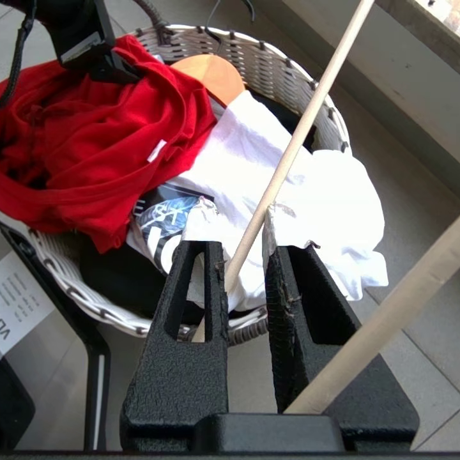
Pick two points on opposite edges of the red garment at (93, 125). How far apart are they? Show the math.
Physical span ~ 19.8 cm
Endpoints: (11, 216), (154, 58)
Span in pixels = sqrt((154 - 11)**2 + (216 - 58)**2) = 213 px
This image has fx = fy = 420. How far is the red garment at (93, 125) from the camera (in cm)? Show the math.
Depth = focal length * physical span / span in pixels = 420 * 19.8 / 213 = 39.0 cm
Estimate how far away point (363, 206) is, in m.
0.371
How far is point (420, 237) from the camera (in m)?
0.729
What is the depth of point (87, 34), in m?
0.333
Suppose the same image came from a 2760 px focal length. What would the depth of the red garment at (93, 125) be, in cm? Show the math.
Depth = focal length * physical span / span in pixels = 2760 * 19.8 / 213 = 256.6 cm
